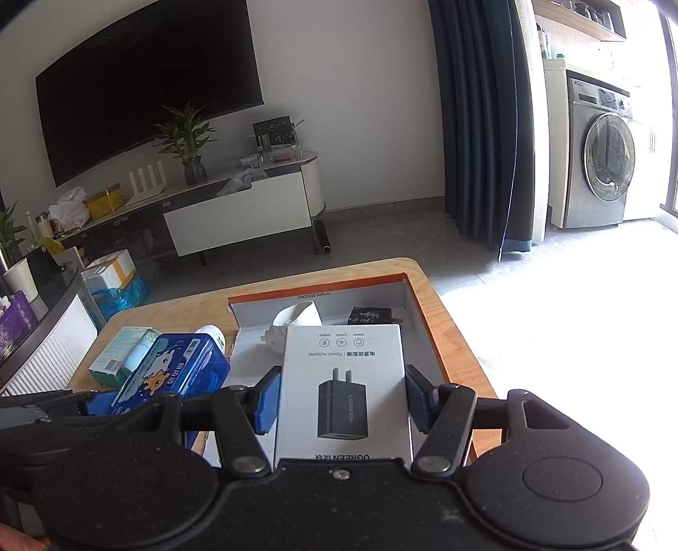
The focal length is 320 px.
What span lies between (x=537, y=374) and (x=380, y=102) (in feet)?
4.51

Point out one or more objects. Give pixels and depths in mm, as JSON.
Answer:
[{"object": "white power-adapter box", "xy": [343, 381], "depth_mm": 115}]

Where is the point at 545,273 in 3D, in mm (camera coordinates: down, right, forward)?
(-20, 814, 1060)

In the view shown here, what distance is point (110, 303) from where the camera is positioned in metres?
1.08

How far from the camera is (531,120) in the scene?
89.3 centimetres

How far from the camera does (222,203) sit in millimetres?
1143

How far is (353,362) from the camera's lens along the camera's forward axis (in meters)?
0.12

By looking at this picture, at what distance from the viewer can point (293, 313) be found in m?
0.34

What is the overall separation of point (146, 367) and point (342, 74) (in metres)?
1.56

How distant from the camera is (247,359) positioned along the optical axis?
34.8 centimetres

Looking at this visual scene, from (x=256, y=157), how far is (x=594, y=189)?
5.430 ft

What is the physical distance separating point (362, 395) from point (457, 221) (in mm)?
1487

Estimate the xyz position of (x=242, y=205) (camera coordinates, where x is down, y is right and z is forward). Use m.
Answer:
(-0.273, -0.368, 1.159)

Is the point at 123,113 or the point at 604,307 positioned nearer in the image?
the point at 604,307

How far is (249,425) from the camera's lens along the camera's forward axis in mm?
69

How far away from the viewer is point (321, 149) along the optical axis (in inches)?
59.52

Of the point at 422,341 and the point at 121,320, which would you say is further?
the point at 121,320

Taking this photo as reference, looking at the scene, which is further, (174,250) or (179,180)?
(179,180)
